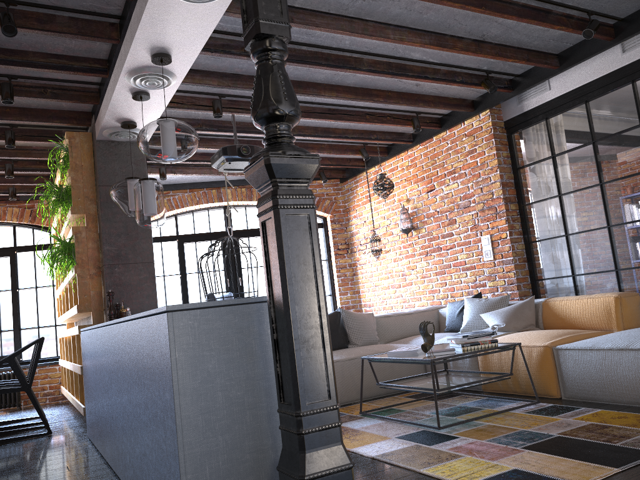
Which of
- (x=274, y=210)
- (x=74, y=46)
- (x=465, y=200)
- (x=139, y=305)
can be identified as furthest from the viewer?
(x=465, y=200)

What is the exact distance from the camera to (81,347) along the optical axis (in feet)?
14.9

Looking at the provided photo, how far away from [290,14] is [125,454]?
2.75m

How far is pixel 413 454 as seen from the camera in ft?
9.03

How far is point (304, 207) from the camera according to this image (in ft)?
5.81

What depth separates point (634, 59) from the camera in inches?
175

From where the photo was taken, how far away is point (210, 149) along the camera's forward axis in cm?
593

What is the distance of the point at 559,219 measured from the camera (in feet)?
16.9

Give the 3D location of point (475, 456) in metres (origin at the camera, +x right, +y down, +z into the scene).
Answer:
(0.73, 0.99, 2.59)

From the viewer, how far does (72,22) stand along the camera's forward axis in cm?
341

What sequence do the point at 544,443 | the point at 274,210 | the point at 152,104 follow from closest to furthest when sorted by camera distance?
the point at 274,210 → the point at 544,443 → the point at 152,104

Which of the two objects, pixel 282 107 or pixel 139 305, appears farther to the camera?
pixel 139 305

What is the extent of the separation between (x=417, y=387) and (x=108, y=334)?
1.86 m

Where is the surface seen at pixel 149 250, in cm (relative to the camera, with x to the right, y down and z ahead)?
(-146, 6, 476)

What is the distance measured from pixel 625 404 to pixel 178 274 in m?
5.92

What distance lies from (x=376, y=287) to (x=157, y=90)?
173 inches

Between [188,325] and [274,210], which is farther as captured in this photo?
[188,325]

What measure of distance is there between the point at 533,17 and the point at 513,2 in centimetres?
20

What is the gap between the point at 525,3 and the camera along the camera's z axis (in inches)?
153

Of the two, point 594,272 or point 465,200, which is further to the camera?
point 465,200

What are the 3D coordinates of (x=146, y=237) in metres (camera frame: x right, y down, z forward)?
(-1.49, -0.06, 4.76)

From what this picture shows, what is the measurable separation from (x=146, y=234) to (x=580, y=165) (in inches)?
152

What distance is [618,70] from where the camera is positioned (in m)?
4.58
